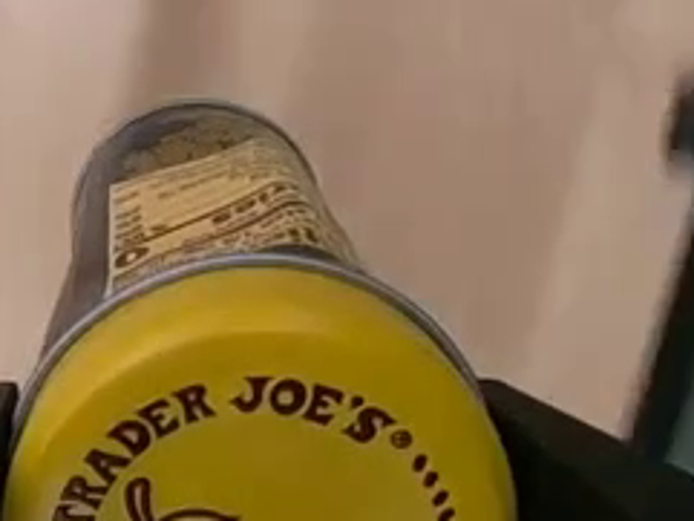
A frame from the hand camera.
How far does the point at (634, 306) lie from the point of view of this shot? The point at (634, 306) sits about 32.0 cm away.
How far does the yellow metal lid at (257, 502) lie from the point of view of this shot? The yellow metal lid at (257, 502) sits about 8.4 cm away.
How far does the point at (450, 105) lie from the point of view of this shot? The point at (450, 105) sits about 28.5 cm away.
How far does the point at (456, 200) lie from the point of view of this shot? The point at (456, 200) sits about 29.1 cm away.
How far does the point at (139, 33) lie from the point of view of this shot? The point at (139, 33) sits about 24.8 cm away.
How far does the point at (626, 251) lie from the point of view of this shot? The point at (626, 251) sits about 31.6 cm away.
